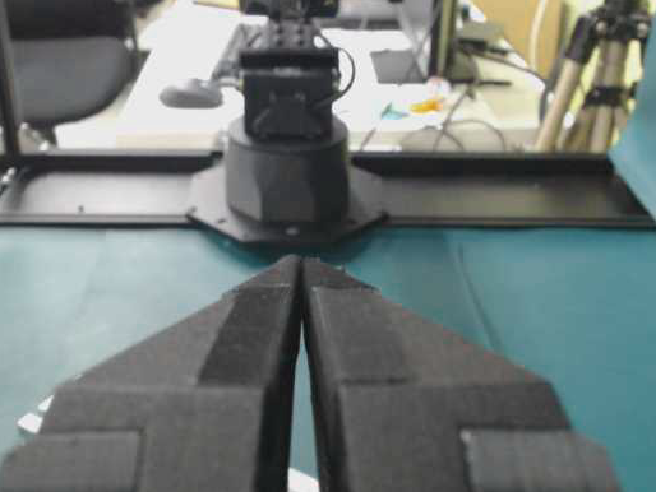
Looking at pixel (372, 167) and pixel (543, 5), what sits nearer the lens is pixel (372, 167).
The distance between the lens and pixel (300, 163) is 74.6 centimeters.
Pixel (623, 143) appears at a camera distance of 90.5 centimeters.
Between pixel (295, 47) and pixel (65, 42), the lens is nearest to pixel (295, 47).
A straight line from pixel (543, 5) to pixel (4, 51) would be 182.5 centimeters long.
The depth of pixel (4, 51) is 86.7 centimeters.
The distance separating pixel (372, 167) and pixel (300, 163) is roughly 19.2 centimeters.
